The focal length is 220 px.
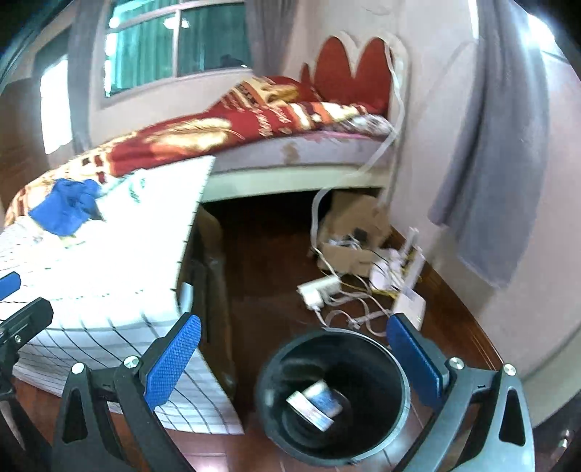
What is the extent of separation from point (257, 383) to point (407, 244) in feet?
2.558

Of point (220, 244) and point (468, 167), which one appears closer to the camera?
point (468, 167)

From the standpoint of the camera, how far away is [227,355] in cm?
46.8

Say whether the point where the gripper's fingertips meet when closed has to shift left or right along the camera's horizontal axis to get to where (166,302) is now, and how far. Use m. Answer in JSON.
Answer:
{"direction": "left", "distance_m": 0.116}

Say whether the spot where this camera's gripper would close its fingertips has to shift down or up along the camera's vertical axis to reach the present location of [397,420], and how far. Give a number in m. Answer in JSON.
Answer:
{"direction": "down", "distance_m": 0.218}

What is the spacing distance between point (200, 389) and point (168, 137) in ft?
2.254

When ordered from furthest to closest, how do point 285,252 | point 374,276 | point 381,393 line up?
point 285,252 > point 374,276 > point 381,393

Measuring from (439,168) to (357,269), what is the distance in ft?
1.598

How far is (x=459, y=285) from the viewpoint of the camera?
2.014 ft

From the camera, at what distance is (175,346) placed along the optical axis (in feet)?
0.263

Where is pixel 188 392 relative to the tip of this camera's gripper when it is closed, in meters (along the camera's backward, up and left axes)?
(-0.162, -0.206, 0.180)

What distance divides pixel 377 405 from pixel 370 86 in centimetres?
114.4

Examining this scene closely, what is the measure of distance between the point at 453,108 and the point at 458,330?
74.9cm

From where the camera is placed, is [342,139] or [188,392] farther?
[342,139]

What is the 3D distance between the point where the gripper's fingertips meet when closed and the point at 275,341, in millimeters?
530

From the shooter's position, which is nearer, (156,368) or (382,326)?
(156,368)

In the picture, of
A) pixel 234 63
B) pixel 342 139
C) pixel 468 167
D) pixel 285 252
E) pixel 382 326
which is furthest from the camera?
pixel 234 63

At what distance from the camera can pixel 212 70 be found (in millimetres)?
1480

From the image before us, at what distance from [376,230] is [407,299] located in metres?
0.304

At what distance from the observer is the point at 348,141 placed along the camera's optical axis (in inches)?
28.22

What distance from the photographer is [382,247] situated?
0.944m

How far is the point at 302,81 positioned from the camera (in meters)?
1.573

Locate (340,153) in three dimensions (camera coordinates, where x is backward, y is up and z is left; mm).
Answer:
(-742, 350, -172)

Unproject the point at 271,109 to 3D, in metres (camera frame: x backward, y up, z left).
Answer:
(-0.644, 0.474, 0.075)

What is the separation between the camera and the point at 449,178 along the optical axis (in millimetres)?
437

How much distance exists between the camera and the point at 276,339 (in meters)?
0.611

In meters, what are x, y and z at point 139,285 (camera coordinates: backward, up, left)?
(-0.176, -0.035, 0.149)
